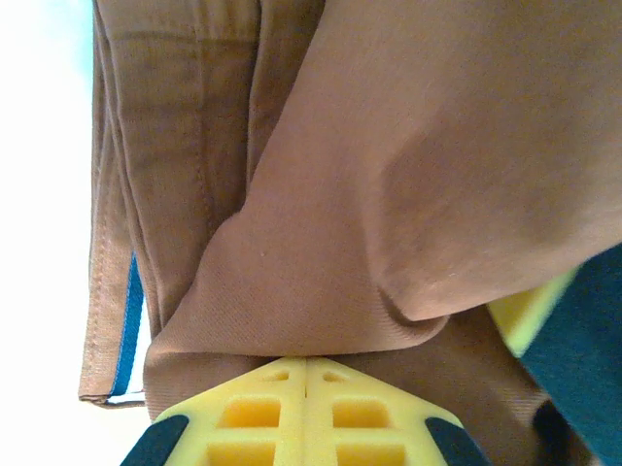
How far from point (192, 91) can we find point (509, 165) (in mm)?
70

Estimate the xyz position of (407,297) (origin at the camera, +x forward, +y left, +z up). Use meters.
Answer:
(0.079, -0.021, -0.013)

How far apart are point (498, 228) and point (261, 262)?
4.9 cm

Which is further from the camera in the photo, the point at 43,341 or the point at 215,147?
the point at 43,341

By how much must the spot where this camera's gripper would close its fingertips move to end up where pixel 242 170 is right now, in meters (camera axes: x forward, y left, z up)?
(0.008, 0.017, 0.052)

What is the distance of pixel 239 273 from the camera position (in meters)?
0.09

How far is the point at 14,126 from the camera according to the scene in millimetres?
105

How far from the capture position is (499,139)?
0.06 metres

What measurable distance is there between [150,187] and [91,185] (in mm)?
35

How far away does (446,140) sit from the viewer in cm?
6.5

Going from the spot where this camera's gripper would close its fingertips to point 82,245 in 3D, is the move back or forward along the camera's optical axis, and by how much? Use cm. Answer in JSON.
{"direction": "forward", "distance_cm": 3.0}

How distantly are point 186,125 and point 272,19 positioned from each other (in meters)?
0.03

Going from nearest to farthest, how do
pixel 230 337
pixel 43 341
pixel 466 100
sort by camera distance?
pixel 466 100 < pixel 230 337 < pixel 43 341

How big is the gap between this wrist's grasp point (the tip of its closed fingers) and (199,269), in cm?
3.8

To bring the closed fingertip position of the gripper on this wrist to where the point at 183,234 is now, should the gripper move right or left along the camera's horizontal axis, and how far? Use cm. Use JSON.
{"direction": "left", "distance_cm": 3.2}

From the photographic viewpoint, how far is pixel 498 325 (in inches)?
3.68

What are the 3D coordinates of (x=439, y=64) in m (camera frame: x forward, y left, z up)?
(0.063, -0.022, 0.028)

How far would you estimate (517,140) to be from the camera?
0.200ft

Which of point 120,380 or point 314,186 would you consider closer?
point 314,186

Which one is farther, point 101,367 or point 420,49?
point 101,367

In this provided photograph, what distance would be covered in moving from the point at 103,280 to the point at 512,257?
11.2cm

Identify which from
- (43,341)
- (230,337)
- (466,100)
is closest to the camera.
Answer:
(466,100)

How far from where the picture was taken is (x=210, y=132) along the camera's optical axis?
0.315 feet

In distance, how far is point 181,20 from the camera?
0.279ft

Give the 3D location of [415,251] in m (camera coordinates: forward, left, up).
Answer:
(0.075, -0.022, -0.003)

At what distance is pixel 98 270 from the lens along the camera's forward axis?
116 millimetres
